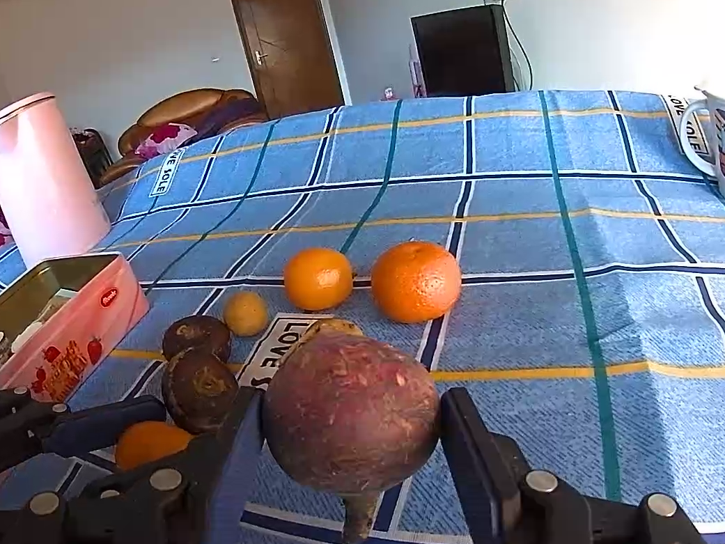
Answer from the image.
Query: If a spotlight sweeping sideways lit the larger bright orange at <416, 279> first and then the small tan round fruit at <246, 311>, which way was it moving, left or right?
1. right
2. left
Result: 2
Query: If you scatter-plot the objects' pixel coordinates on matplotlib's default y-up axes without inverting them, which of the dark purple-brown root-like fruit at <350, 408> or the larger bright orange at <416, 279> is plotted higher?
1. the dark purple-brown root-like fruit
2. the larger bright orange
Result: 1
Query: As the camera sees it, on which side, left or right, is the larger bright orange at <416, 279> free to be touched without a sideways swipe also catching the small tan round fruit at <246, 311>?
1. left
2. right
Result: 2
Query: Suppose the wrist-camera picture is spun 180 degrees. Of the dark purple-brown root-like fruit at <350, 408> or the small tan round fruit at <246, 311>, which ends up closer to the image's top?
1. the dark purple-brown root-like fruit
2. the small tan round fruit
Result: 1
Query: Suppose a leash fixed at the camera lets a toy go as far as the dark purple-brown root-like fruit at <350, 408> at most. Could the toy get to the larger bright orange at <416, 279>?
1. yes
2. no
Result: 2
